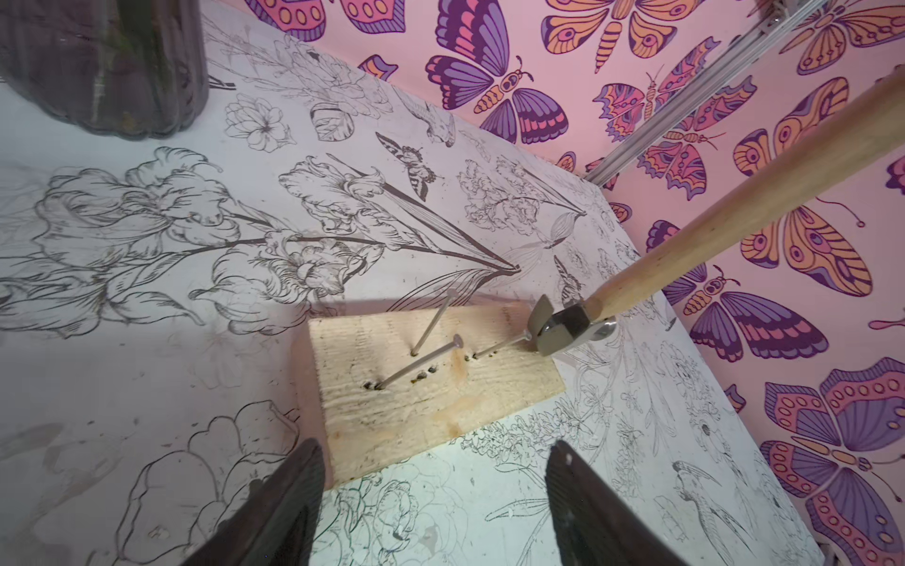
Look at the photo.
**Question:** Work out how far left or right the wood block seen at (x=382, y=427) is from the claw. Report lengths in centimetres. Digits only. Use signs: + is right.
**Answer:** -2.9

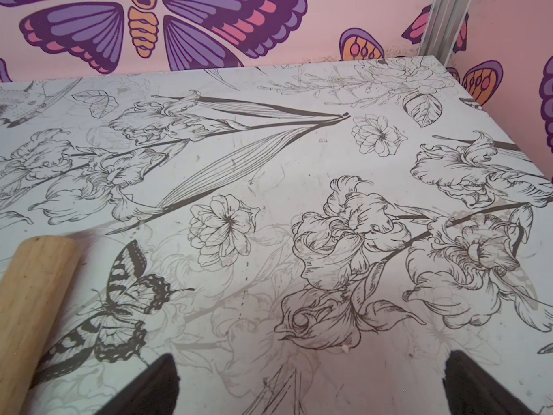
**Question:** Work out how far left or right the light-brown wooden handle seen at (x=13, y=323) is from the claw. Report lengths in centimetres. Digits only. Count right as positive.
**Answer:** -16.4

